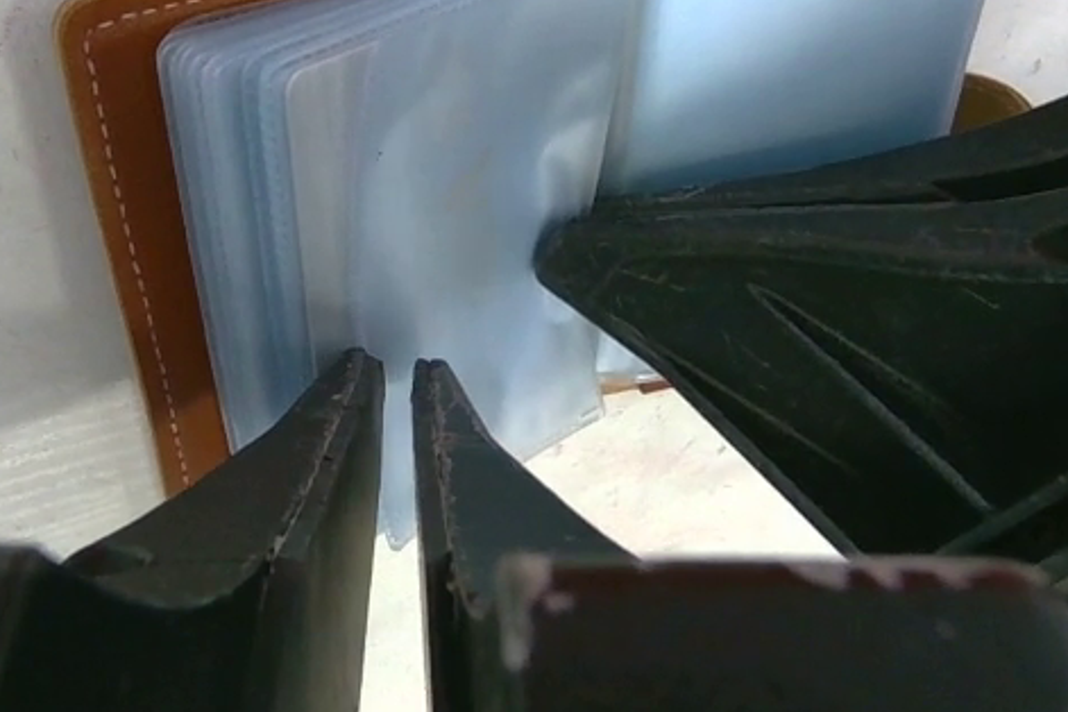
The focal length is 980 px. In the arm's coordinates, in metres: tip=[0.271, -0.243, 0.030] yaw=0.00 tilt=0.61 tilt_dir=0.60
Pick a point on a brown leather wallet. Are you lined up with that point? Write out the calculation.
Brown leather wallet: pixel (116, 19)
Going straight down, the gripper lands at: (372, 349)
Gap right in the picture ≈ -0.028 m
Gap up in the picture ≈ 0.054 m
Picture right, in the arm's axes = (cos(yaw), sin(yaw)) = (cos(0.00), sin(0.00)) = (1.000, 0.000)
Picture up, in the arm's axes = (-sin(yaw), cos(yaw)) = (0.000, 1.000)
Move = gap right * picture right + gap up * picture up = -0.028 * (1.000, 0.000) + 0.054 * (0.000, 1.000) = (-0.028, 0.054) m
Goal = tip + move = (0.271, -0.243) + (-0.028, 0.054) = (0.243, -0.189) m
Distance to move = sqrt((-0.028)^2 + 0.054^2) = 0.061 m
Lined up (within 0.02 m)? 0.061 >= 0.02, so no
